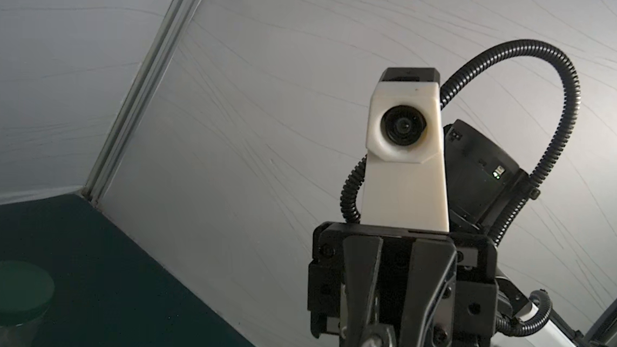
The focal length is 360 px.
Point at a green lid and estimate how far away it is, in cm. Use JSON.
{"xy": [8, 292], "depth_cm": 43.1}
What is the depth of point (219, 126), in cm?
78.6
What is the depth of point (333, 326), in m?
0.21
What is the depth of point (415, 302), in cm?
15.1
